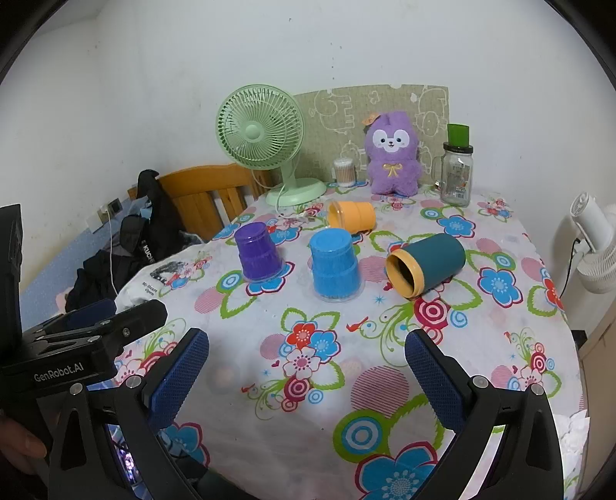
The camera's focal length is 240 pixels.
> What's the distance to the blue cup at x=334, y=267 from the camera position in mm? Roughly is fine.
288 mm
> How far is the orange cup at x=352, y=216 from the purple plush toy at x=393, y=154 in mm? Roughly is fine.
240 mm
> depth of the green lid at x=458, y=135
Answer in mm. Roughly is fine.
372 mm
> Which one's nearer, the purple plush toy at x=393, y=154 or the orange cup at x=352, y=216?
the orange cup
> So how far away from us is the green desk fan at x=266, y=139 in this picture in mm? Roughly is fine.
472 mm
